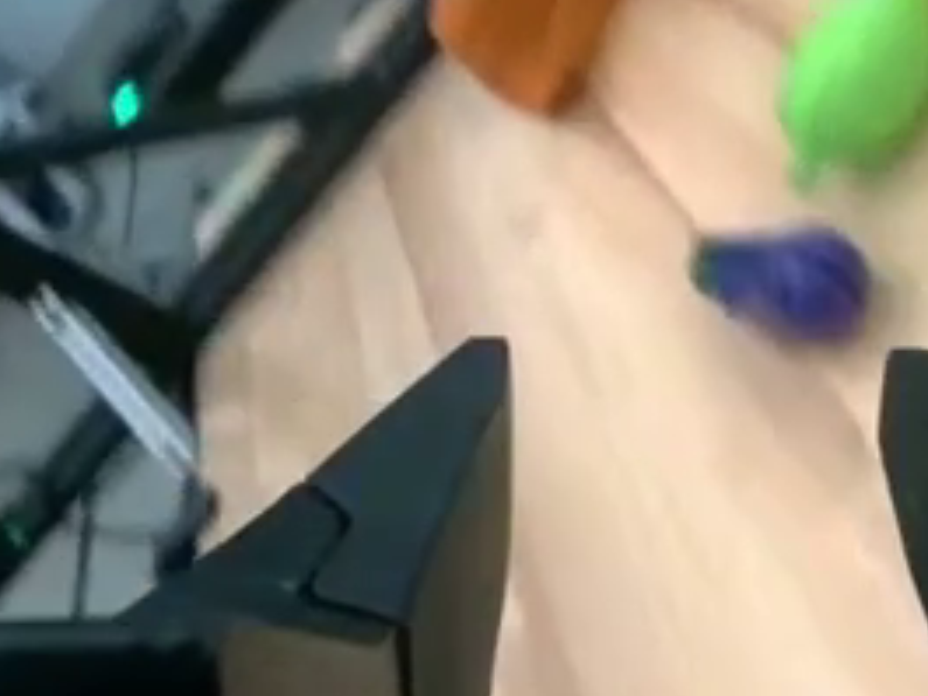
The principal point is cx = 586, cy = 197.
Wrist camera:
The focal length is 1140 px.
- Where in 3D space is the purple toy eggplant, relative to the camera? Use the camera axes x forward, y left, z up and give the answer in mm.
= (352, -65, -23)
